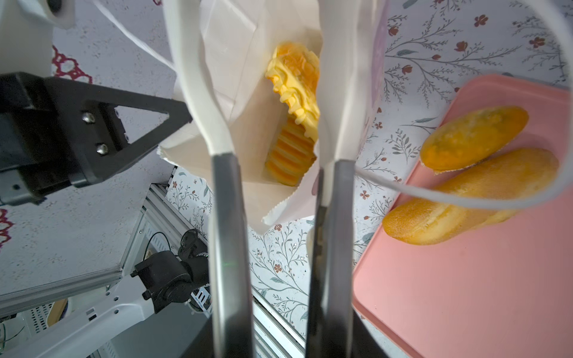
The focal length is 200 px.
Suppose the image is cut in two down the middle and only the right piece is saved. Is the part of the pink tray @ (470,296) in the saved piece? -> Yes.
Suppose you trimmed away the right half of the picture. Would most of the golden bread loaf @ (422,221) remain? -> No.
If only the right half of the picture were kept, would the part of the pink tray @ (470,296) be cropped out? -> No.
